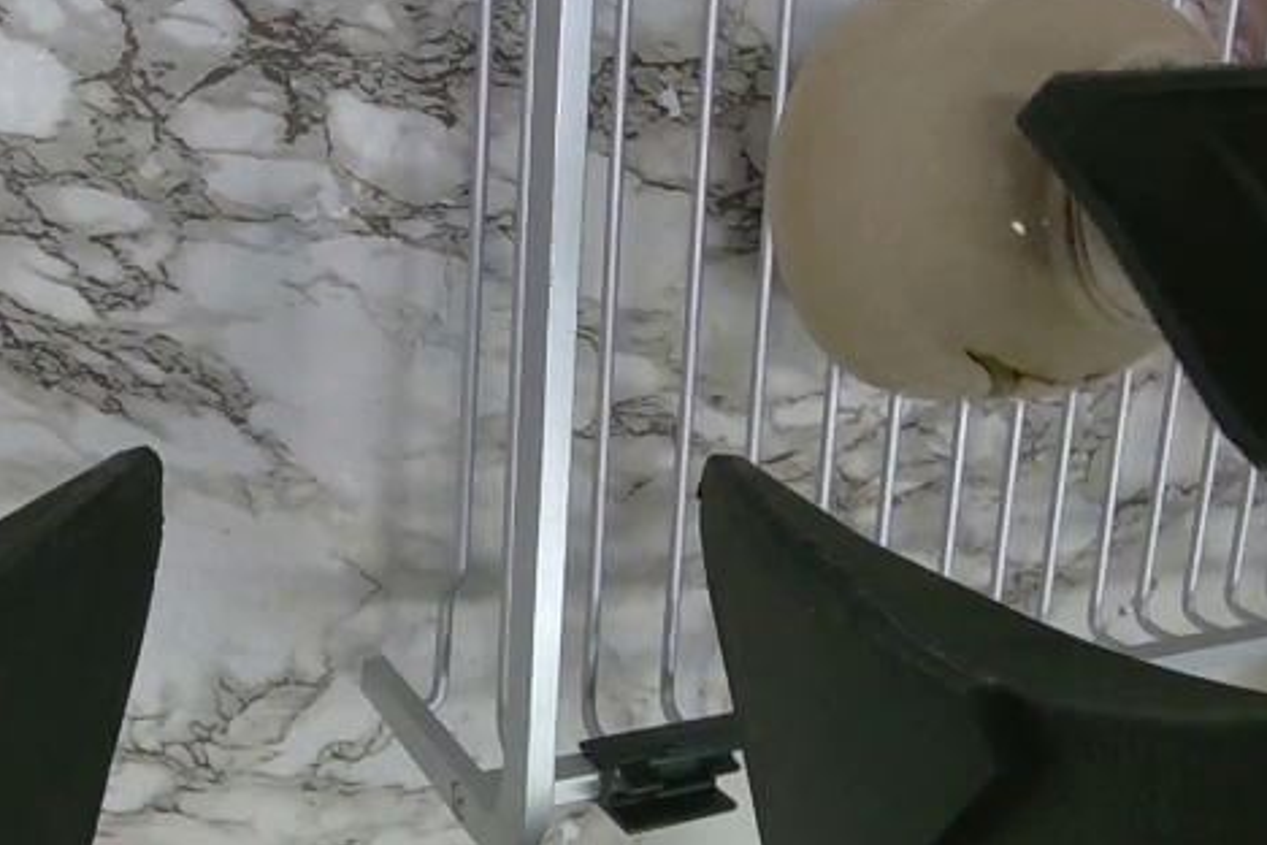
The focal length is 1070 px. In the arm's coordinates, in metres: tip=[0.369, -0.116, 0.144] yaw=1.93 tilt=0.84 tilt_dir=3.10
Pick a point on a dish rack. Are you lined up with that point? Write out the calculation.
Dish rack: at (1097, 507)
Spot straight below the gripper: (243, 363)
Offset right in the image ≈ 0.323 m
Offset up in the image ≈ -0.072 m
Image right, in the arm's axes = (cos(yaw), sin(yaw)) = (cos(1.93), sin(1.93)) = (-0.352, 0.936)
Image up, in the arm's axes = (-sin(yaw), cos(yaw)) = (-0.936, -0.352)
Move = offset right × image right + offset up × image up = 0.323 × (-0.352, 0.936) + (-0.072) × (-0.936, -0.352) = (-0.046, 0.328) m
Goal = tip + move = (0.369, -0.116) + (-0.046, 0.328) = (0.323, 0.212) m
Distance to move = √((-0.046)² + 0.328²) = 0.331 m
Lined up (within 0.02 m)? 0.331 ≥ 0.02, so no
